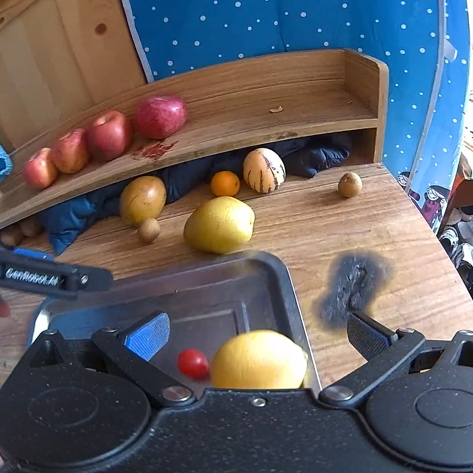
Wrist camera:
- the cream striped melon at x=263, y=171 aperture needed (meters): 0.05
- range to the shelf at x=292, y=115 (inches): 12
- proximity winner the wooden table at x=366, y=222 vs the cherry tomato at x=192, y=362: cherry tomato
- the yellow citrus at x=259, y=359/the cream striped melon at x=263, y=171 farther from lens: cream striped melon
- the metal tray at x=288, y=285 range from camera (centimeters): 23
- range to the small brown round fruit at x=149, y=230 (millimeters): 296
